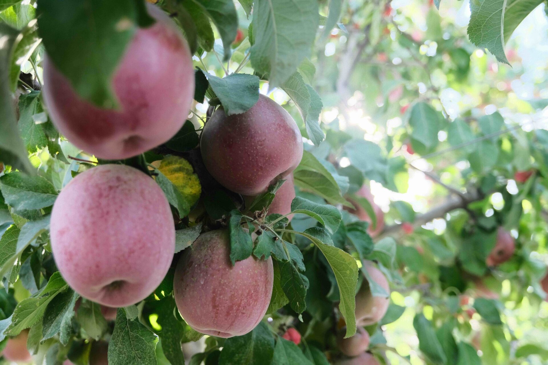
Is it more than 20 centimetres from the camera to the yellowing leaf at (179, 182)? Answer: yes
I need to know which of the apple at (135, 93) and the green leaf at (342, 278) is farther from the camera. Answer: green leaf
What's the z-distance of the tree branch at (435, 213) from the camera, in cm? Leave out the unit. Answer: 101.4
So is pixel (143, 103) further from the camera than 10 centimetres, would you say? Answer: yes
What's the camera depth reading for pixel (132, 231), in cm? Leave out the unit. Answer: 29.5
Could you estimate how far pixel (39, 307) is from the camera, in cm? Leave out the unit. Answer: 38.8
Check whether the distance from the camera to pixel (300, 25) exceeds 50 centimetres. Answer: no
